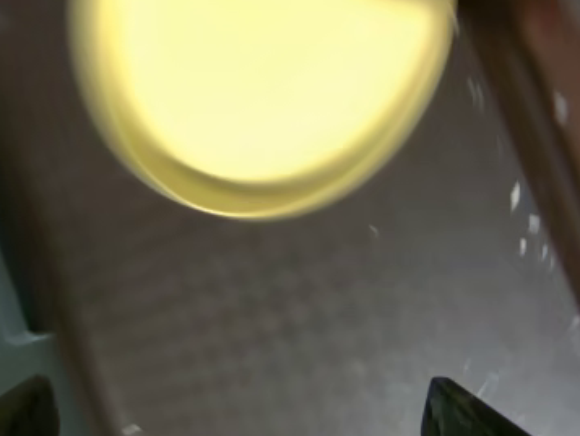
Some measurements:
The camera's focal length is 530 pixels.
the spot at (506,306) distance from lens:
23.4 centimeters.
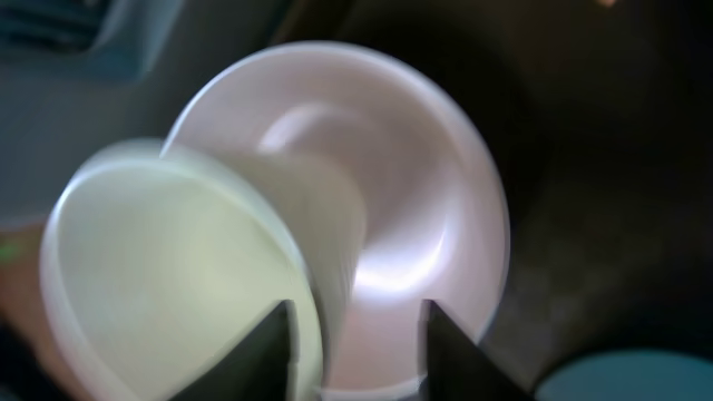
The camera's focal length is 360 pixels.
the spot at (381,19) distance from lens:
14.1 centimeters.
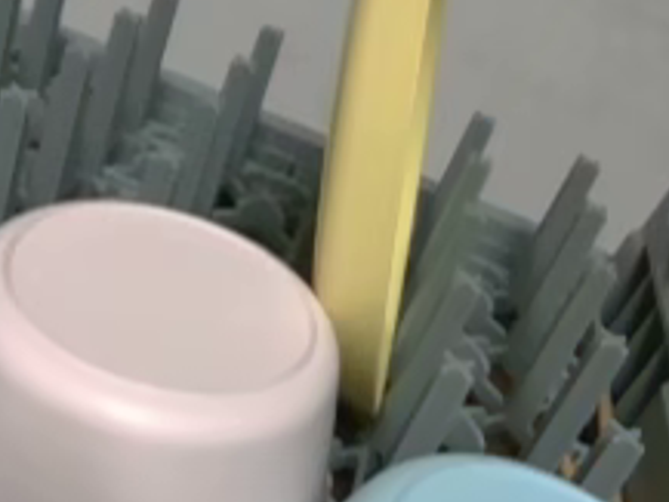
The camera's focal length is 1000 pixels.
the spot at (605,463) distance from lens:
28.7 centimeters.
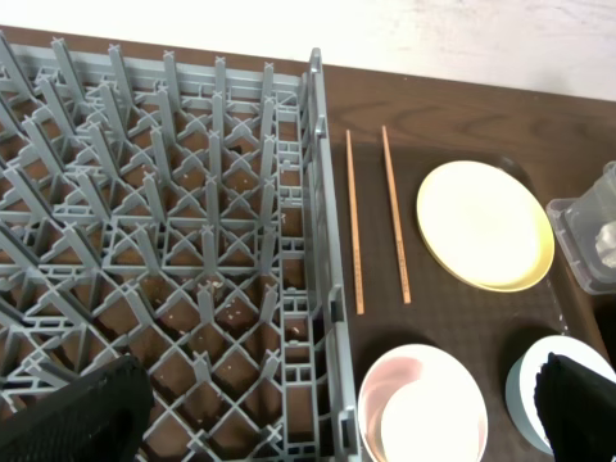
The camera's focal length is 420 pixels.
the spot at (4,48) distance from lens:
44.2 centimeters.
